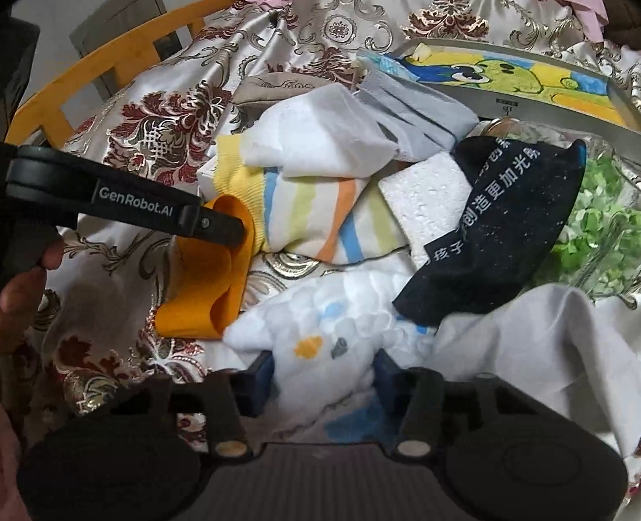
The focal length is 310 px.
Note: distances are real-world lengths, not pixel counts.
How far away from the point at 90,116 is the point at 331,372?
1.641 ft

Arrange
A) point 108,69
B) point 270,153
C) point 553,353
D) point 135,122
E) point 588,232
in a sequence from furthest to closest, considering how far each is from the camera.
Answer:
point 108,69, point 135,122, point 270,153, point 588,232, point 553,353

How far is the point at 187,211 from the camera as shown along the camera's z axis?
0.400 ft

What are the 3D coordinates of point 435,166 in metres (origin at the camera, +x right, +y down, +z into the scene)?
(0.073, -0.062, 0.186)

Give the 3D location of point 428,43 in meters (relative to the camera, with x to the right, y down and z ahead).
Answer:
(0.187, -0.389, 0.433)

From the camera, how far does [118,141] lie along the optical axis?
266 millimetres

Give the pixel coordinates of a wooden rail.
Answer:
(87,79)

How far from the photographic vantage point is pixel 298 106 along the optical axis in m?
0.20

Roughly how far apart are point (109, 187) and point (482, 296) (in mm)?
178

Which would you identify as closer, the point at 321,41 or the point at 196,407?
the point at 196,407

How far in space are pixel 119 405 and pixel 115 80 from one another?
674 mm

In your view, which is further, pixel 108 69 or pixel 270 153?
pixel 108 69

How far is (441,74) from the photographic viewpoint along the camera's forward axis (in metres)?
0.38

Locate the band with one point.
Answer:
[201,294]

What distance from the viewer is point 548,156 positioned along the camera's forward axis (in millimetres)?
125

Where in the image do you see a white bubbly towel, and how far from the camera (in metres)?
(332, 319), 0.138 metres

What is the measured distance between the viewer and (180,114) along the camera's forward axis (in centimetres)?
31.2

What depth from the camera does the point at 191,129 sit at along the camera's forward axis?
32.1 centimetres

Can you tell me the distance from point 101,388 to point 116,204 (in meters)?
0.11

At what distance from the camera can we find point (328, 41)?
17.70 inches
